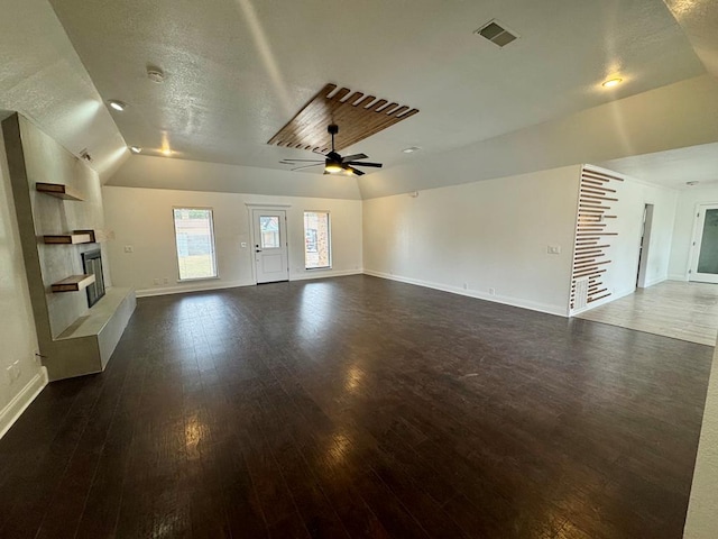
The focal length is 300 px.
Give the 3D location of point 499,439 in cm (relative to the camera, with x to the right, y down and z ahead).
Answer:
(100, 121, 210)

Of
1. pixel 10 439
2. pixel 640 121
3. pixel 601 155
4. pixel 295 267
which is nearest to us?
pixel 10 439

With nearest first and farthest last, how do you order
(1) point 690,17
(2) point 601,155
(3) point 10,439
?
(1) point 690,17
(3) point 10,439
(2) point 601,155

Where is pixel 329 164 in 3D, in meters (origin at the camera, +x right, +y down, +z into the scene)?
(-0.44, -1.55, 4.37)

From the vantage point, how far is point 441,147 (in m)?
5.30

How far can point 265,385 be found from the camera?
2.83 metres

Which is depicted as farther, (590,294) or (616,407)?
(590,294)

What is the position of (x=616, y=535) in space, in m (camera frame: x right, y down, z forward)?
(1.25, 1.29, 1.44)

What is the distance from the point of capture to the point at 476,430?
2.20 metres

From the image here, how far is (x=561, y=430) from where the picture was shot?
2.19 metres

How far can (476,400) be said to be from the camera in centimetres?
258

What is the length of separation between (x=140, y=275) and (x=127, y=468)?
19.0 feet

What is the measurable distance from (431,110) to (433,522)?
397 centimetres

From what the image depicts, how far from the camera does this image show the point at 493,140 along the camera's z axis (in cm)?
486

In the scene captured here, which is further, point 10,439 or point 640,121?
point 640,121

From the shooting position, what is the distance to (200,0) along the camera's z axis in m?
1.92

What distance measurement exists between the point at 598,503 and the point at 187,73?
14.6 feet

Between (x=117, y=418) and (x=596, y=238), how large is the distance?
22.9 feet

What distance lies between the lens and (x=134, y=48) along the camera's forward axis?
2432 mm

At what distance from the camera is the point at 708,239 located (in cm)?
738

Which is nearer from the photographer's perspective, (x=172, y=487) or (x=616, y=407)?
(x=172, y=487)

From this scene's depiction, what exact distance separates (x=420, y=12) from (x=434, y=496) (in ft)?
10.1

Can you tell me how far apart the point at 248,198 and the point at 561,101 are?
259 inches
